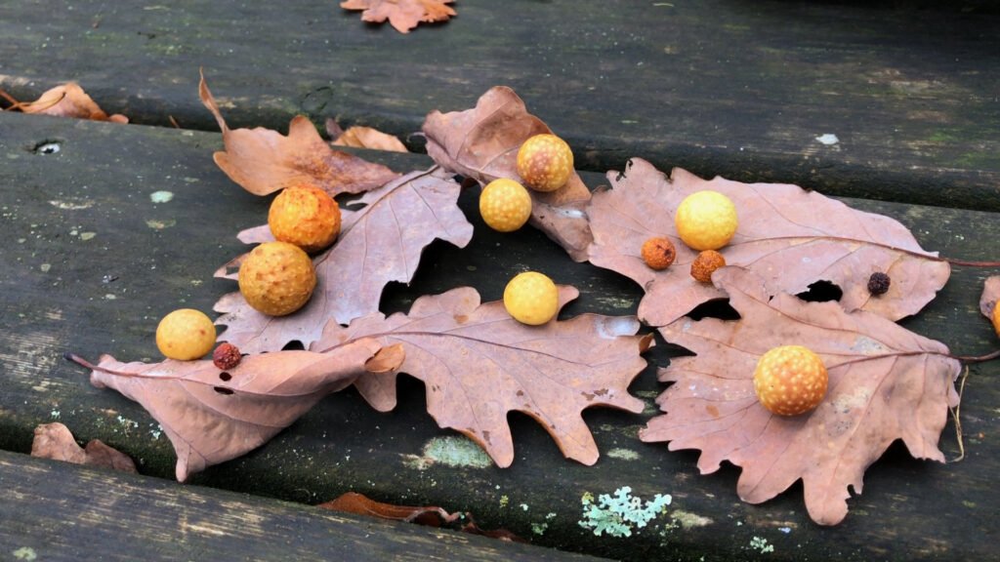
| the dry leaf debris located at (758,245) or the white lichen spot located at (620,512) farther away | dry leaf debris |
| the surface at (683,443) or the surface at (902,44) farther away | surface at (902,44) |
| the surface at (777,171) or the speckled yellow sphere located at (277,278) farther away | surface at (777,171) |
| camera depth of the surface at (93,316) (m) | 0.319 |
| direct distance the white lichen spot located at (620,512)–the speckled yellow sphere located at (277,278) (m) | 0.100 |
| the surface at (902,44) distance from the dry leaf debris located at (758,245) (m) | 0.126 |
